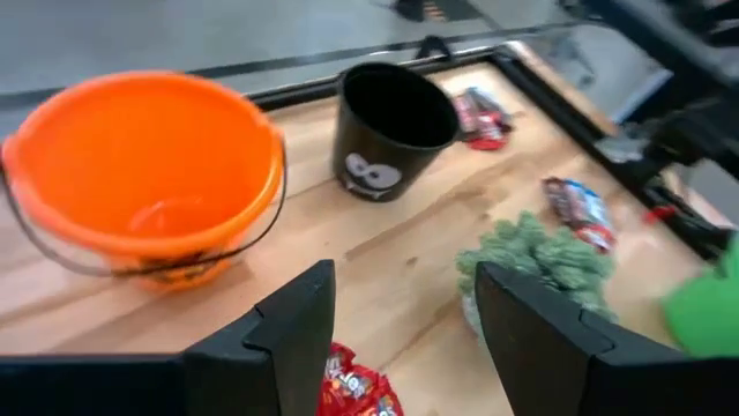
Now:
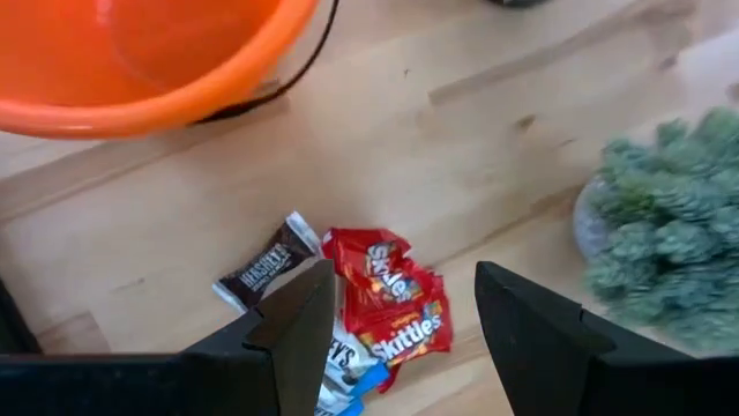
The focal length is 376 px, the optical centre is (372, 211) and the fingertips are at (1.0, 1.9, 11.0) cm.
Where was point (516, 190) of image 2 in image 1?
[419, 304]
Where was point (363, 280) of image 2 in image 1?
[325, 382]
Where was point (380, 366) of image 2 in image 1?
out of view
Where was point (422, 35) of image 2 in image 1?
[330, 222]
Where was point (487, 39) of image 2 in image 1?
[371, 219]
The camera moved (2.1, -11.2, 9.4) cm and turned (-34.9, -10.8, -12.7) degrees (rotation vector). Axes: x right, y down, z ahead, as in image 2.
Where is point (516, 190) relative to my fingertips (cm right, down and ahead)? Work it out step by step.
In image 1: (419, 304)
Lens distortion: small
Without the rotation = (419, 304) rotated by (34.9, 10.8, 12.7) degrees = (502, 85)
Parallax in y = 85 − 190 = -105 px
Pixels from centre = 85 − 211 = -126 px
Depth = (focal length × move down − pixels from centre × move ahead) / parallax = (376 × (-11.2) − (-126) × 9.4) / (-105) = (-4211.2 − (-1184.4)) / (-105) = -3026.8 / (-105) = 28.8 cm
Right of the camera = (x − centre x) × depth / focal length = (516 − 372) × 28.8 / 376 = 11.0 cm
Down from the camera = (y − centre y) × depth / focal length = (190 − 211) × 28.8 / 376 = -1.6 cm
From the fingertips = (right, down, depth) − fingertips = (11.0, -1.6, 28.8) − (1.0, 1.9, 11.0) = (10.0, -3.5, 17.8) cm
Between the fingers? no
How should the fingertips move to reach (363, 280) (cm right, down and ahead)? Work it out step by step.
In image 1: (325, 382)
Lens distortion: small
Without the rotation = (325, 382) rotated by (34.9, 10.8, 12.7) degrees = (390, 137)
Parallax in y = 137 − 280 = -143 px
Pixels from centre = 137 − 211 = -74 px
Depth = (focal length × move down − pixels from centre × move ahead) / parallax = (376 × (-11.2) − (-74) × 9.4) / (-143) = (-4211.2 − (-695.6)) / (-143) = -3515.6 / (-143) = 24.6 cm
Right of the camera = (x − centre x) × depth / focal length = (363 − 372) × 24.6 / 376 = -0.6 cm
Down from the camera = (y − centre y) × depth / focal length = (280 − 211) × 24.6 / 376 = 4.5 cm
From the fingertips = (right, down, depth) − fingertips = (-0.6, 4.5, 24.6) − (1.0, 1.9, 11.0) = (-1.6, 2.6, 13.6) cm
Between the fingers? no
